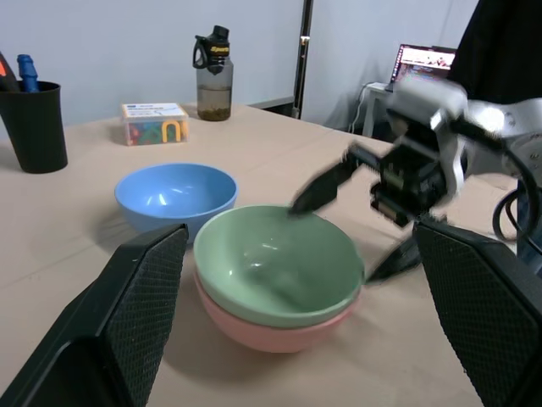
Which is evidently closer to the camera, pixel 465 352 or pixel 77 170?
pixel 465 352

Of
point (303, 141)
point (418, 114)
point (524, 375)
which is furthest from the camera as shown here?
point (303, 141)

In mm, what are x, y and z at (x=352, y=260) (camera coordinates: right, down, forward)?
(62, 43, 263)

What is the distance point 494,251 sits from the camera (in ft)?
0.233

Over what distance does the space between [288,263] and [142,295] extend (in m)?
0.251

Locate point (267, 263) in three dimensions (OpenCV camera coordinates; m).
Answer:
(-0.006, 0.054, 0.317)

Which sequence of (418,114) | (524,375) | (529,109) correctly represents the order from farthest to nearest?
(529,109)
(418,114)
(524,375)

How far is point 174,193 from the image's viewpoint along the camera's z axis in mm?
417

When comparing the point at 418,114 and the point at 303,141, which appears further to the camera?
the point at 303,141

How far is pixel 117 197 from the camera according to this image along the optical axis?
0.337 m

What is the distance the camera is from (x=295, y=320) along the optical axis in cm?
20.8

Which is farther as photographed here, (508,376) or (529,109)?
(529,109)

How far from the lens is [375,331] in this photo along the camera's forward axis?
0.282 meters

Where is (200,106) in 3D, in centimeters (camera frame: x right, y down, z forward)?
(-16.9, -23.1, 77.6)

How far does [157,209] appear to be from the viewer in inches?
15.60

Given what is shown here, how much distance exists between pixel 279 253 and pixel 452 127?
7.02 inches

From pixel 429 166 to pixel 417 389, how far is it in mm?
161

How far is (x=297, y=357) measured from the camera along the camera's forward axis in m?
0.254

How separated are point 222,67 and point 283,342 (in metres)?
0.658

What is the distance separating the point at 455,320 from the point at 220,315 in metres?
0.165

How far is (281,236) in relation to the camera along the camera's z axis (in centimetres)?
31.8

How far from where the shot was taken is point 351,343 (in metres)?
0.270

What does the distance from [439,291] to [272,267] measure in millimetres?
234
